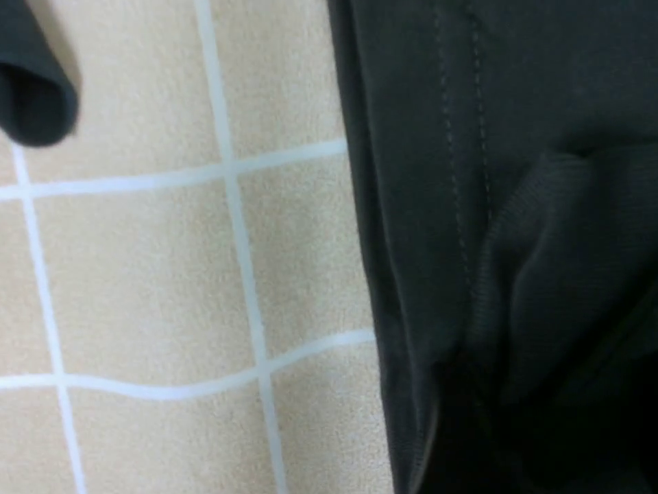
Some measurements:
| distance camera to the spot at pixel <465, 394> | 10.4 centimeters |
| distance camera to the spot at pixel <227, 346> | 12.6 centimeters |
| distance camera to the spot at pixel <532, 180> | 11.4 centimeters |
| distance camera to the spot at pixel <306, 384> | 12.8 centimeters |
